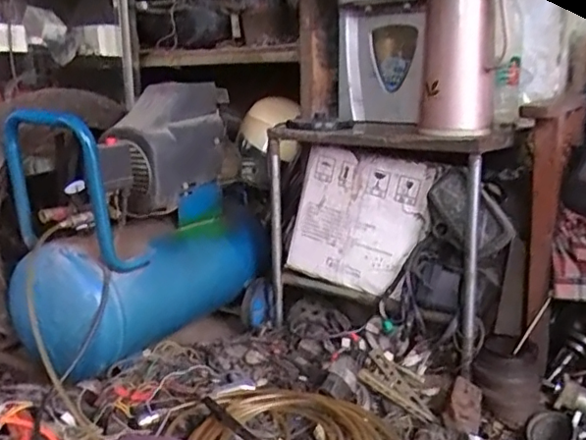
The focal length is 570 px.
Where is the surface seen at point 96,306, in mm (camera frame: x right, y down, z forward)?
(-364, 161, 1071)

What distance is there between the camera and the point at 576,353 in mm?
1111

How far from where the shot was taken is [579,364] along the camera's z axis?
112.0 centimetres

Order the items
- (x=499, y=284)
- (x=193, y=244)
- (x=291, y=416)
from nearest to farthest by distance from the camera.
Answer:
(x=291, y=416), (x=499, y=284), (x=193, y=244)

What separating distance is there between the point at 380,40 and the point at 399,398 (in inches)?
37.74

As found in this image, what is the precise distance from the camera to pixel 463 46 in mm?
1210

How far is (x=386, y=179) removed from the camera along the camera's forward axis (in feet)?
4.110

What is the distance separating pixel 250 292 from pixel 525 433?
0.775m

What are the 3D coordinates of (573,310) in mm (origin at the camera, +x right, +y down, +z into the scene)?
(561, 181, 1120)

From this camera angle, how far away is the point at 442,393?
118.8 cm

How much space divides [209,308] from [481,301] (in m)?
0.665

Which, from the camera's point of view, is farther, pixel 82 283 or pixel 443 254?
pixel 443 254

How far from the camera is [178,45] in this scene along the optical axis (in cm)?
172.8

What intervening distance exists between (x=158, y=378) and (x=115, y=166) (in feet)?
1.450

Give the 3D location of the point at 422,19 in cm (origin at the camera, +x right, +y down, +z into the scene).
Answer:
(30.7, -47.6, 133.9)

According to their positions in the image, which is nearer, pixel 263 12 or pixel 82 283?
pixel 82 283

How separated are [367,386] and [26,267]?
0.672 metres

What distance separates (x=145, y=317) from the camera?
1223 millimetres

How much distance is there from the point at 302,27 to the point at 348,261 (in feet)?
2.192

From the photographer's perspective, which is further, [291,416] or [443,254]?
[443,254]

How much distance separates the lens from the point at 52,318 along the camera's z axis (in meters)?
1.098

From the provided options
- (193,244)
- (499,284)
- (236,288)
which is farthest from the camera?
(236,288)

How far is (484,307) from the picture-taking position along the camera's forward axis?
1.214 meters
